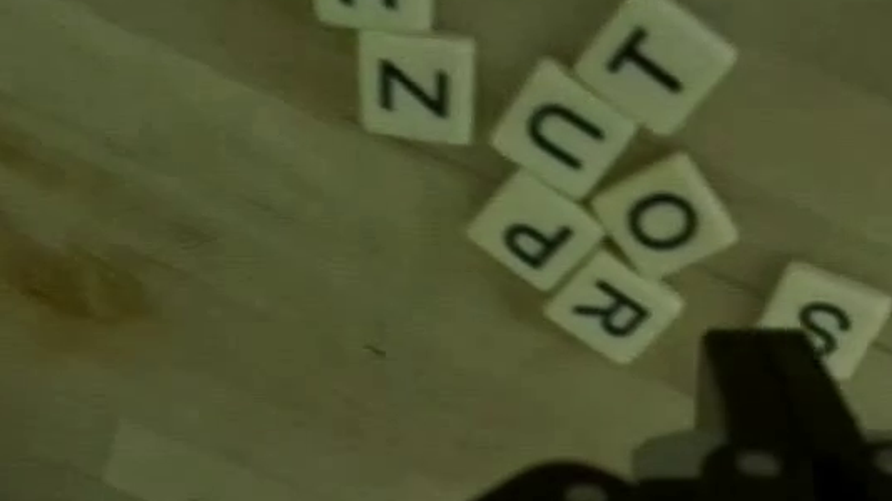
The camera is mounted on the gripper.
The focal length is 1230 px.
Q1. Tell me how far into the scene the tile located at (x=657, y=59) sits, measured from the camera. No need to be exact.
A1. About 19 cm.

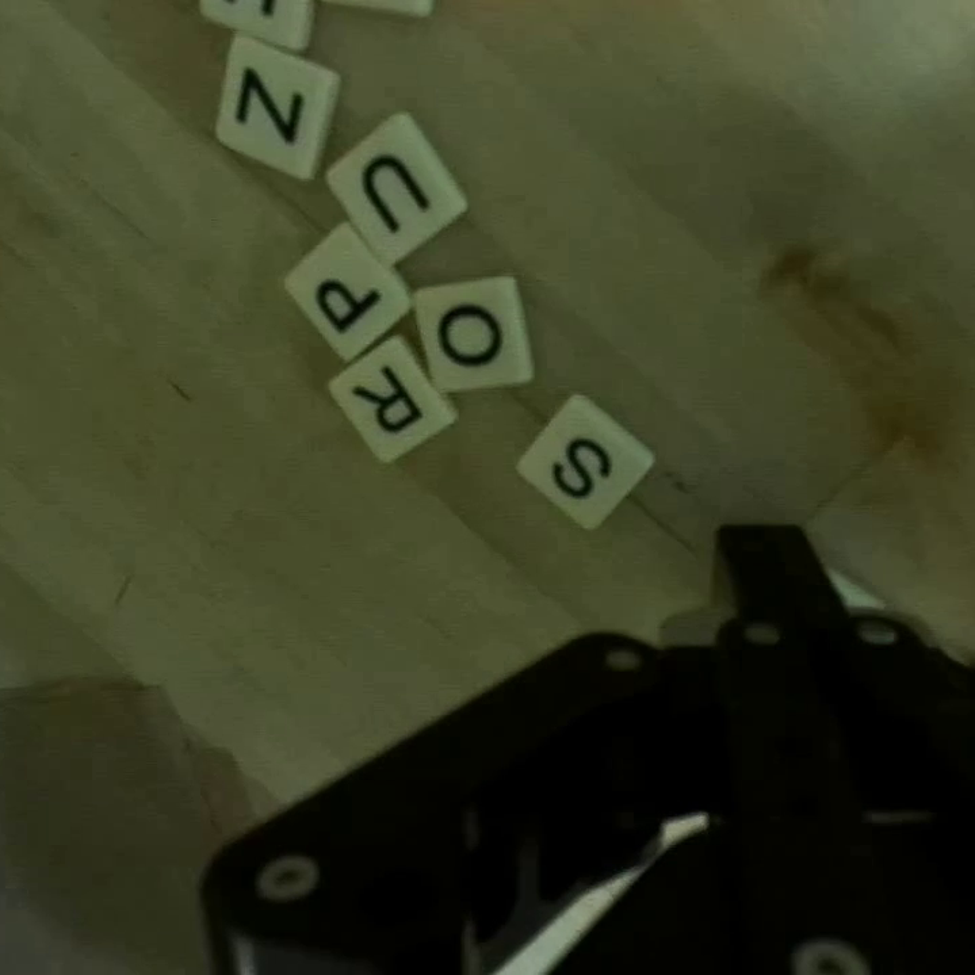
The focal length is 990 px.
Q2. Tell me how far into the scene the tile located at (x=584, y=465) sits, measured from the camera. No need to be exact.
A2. About 18 cm.

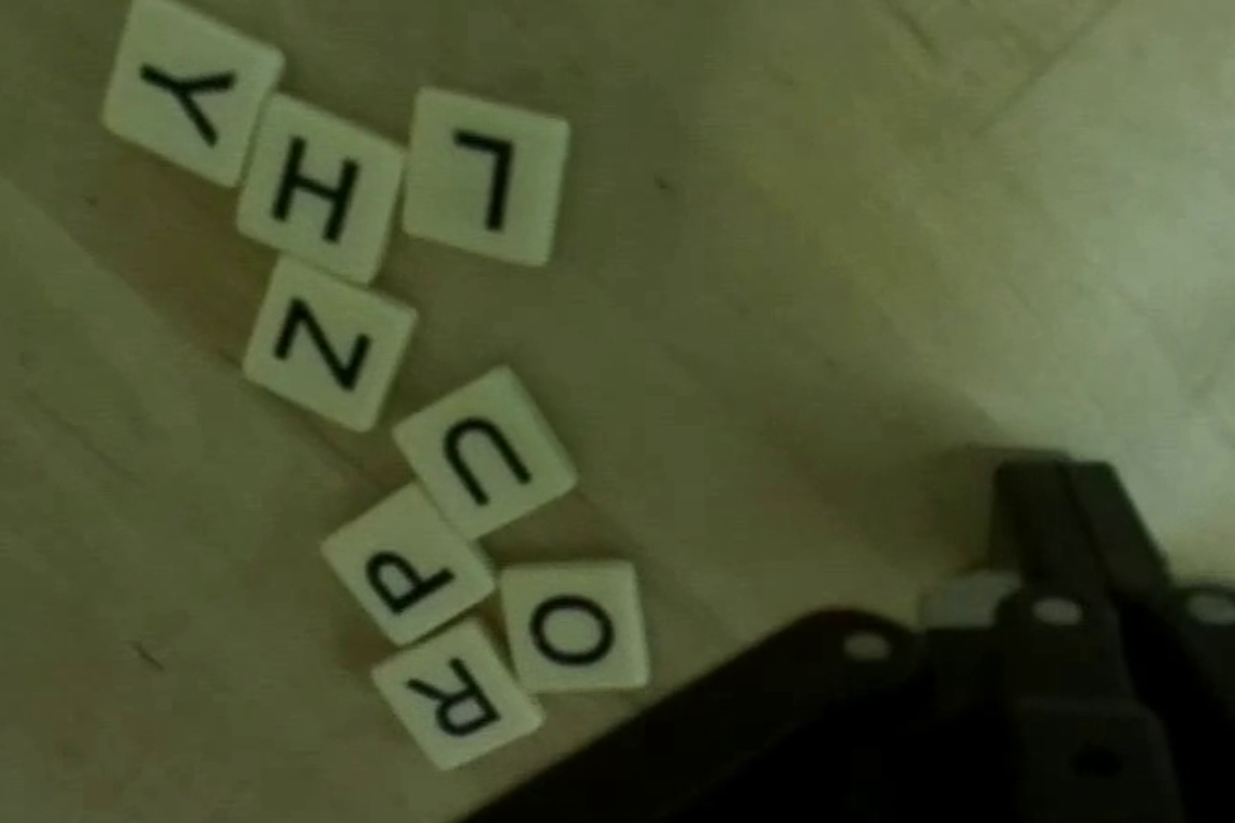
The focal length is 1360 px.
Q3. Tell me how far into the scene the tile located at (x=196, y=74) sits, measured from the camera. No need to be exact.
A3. About 17 cm.

